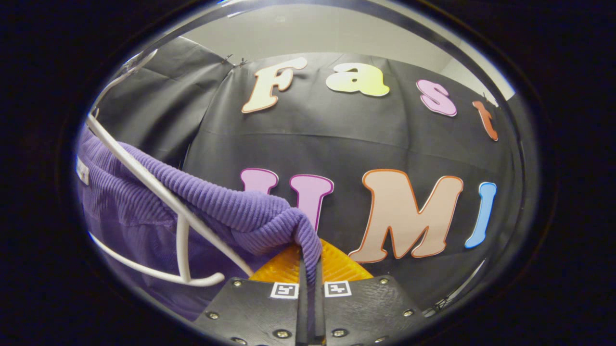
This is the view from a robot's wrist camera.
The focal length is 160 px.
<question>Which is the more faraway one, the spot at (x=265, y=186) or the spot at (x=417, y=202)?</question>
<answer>spot at (x=265, y=186)</answer>
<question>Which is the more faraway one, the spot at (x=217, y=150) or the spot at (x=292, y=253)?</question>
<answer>spot at (x=217, y=150)</answer>
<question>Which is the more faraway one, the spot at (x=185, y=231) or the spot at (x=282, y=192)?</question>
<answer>spot at (x=282, y=192)</answer>
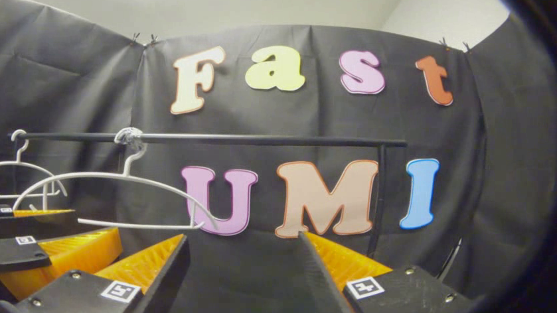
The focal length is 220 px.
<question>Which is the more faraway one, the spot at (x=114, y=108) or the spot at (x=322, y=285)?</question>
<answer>spot at (x=114, y=108)</answer>
